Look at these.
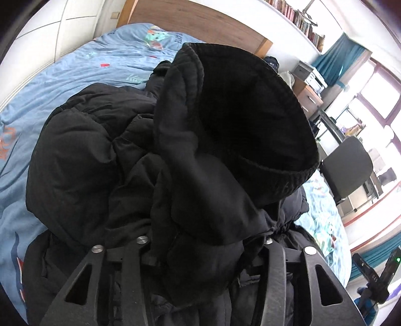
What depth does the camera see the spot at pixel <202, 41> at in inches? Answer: 43.4 in.
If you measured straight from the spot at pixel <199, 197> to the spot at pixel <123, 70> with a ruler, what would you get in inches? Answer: 23.6 in.
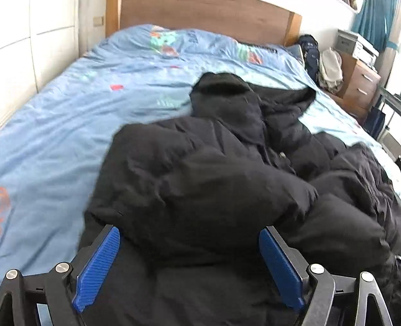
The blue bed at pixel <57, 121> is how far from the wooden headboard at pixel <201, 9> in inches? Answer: 53.4 in.
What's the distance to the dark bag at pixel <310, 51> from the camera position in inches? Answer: 49.2 in.
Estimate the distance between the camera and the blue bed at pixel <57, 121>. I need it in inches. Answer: 14.1 in.
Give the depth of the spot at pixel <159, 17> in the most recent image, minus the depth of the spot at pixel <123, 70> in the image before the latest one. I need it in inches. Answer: 28.5 in.
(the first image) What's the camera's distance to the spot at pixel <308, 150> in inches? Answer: 2.9 in.
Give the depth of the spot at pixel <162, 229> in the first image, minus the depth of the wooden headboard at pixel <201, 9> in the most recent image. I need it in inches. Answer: -42.2 in.
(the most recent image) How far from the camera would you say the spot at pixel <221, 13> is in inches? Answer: 46.4 in.
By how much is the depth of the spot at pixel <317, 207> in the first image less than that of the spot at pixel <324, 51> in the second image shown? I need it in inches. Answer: 35.9 in.
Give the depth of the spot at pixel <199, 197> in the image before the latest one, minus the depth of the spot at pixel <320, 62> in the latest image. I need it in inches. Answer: -49.7 in.
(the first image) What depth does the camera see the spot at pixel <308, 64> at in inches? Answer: 51.2 in.
